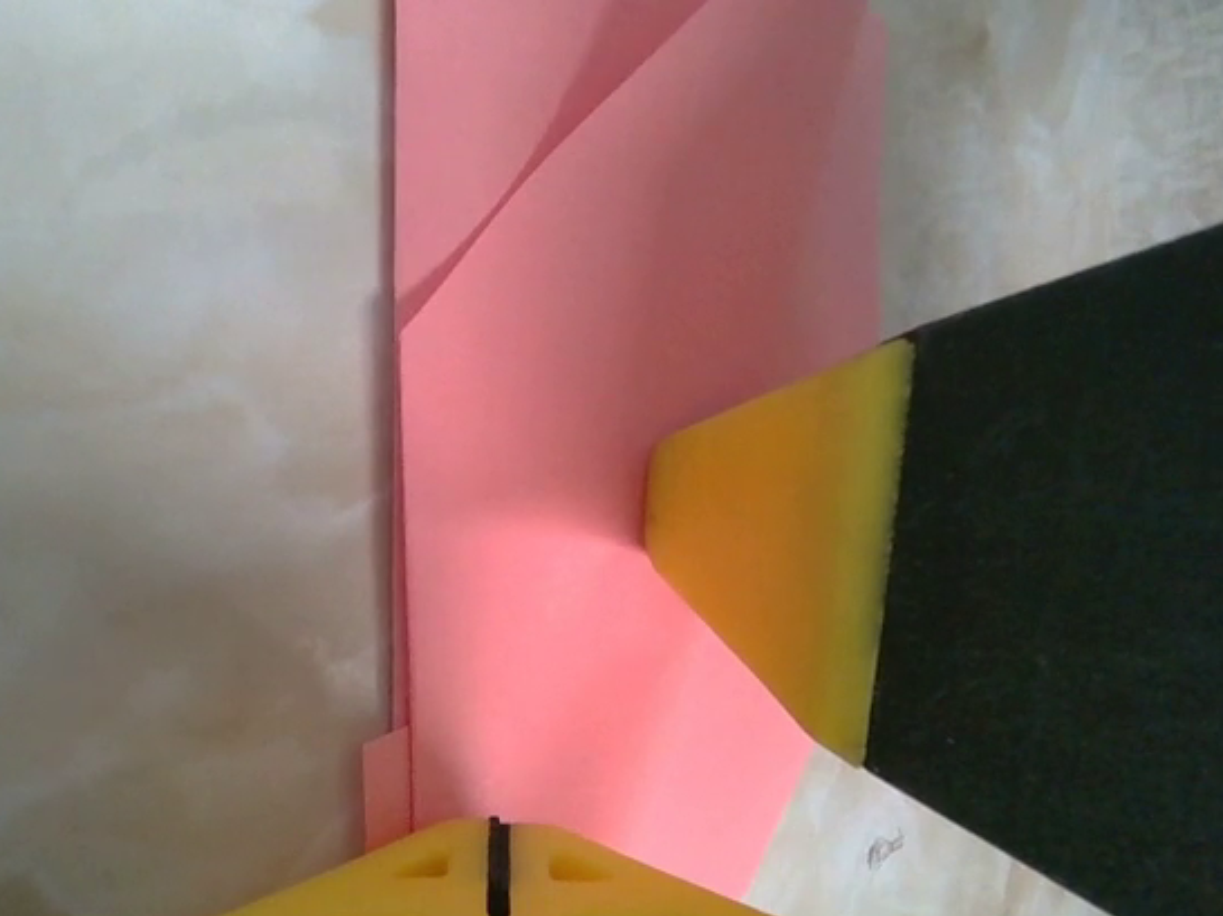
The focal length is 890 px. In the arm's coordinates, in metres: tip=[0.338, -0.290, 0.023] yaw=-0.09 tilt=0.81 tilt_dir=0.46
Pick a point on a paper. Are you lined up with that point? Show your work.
Paper: pixel (635, 184)
Where the gripper would land if lowered straight down: (458, 845)
Error right in the picture: about 0.025 m
Error up in the picture: about 0.078 m
Picture right, in the arm's axes = (cos(yaw), sin(yaw)) = (cos(-0.09), sin(-0.09)) = (0.996, -0.090)
Picture up, in the arm's axes = (-sin(yaw), cos(yaw)) = (0.090, 0.996)
Move = error right * picture right + error up * picture up = 0.025 * (0.996, -0.090) + 0.078 * (0.090, 0.996) = (0.032, 0.075) m
New position = tip + move = (0.338, -0.290) + (0.032, 0.075) = (0.370, -0.215) m
Length of the move = sqrt(0.032^2 + 0.075^2) = 0.082 m
Lined up (within 0.02 m)? 0.082 >= 0.02, so no
